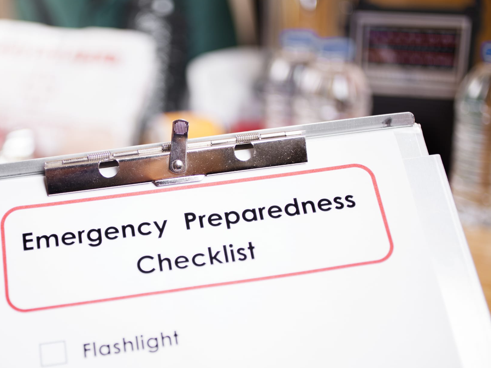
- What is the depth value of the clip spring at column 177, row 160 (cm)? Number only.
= 35
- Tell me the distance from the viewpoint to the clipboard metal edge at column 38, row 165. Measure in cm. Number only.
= 35
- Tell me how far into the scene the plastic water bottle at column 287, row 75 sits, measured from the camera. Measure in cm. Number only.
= 80
